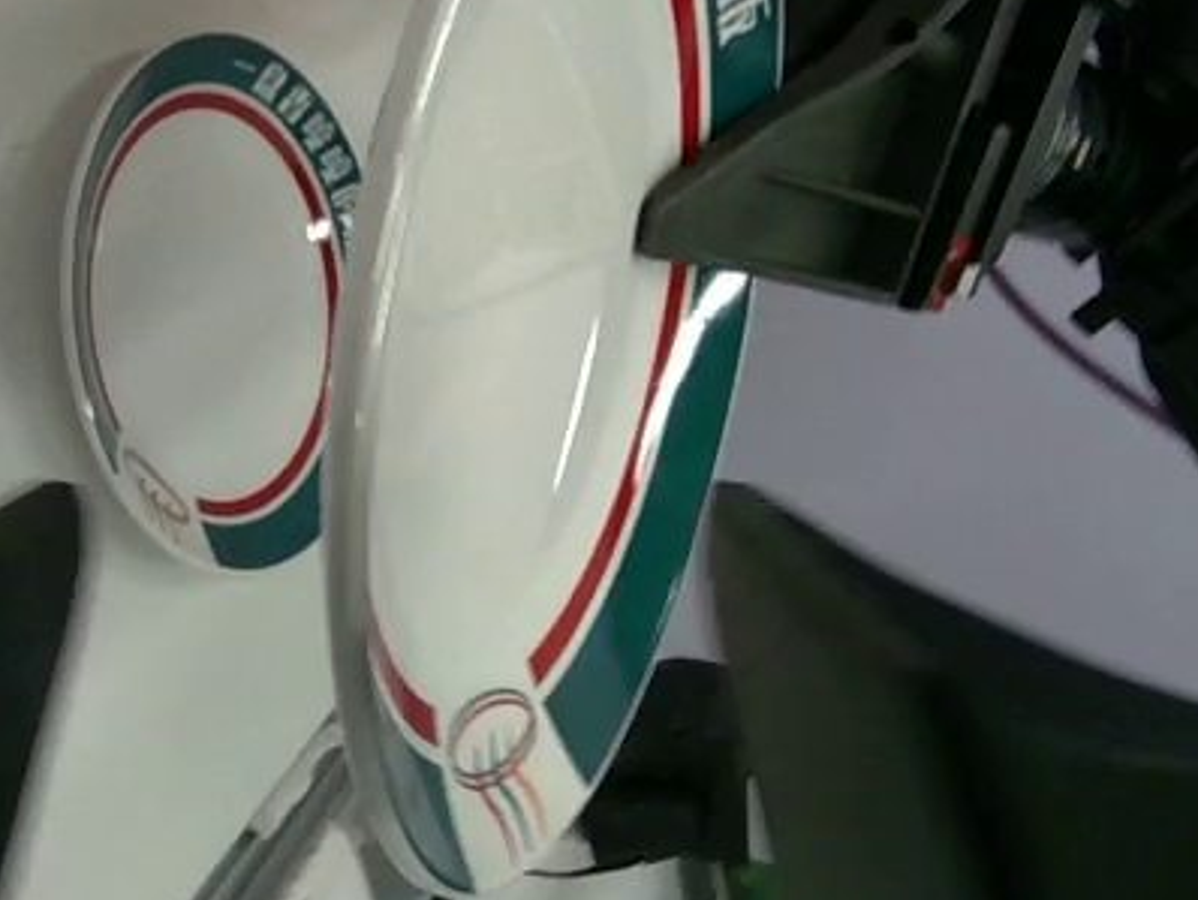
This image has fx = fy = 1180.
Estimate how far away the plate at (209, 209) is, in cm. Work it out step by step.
Actual size ≈ 18.7 cm
Opposite edges: (171, 552), (232, 34)
Size in pixels = √((232 − 171)² + (552 − 34)²) = 522 px
Depth = focal length × actual size ÷ size in pixels = 1180 × 18.7 ÷ 522 = 42.3 cm
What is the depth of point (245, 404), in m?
0.456
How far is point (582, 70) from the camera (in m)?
0.222
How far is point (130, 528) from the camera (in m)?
0.399
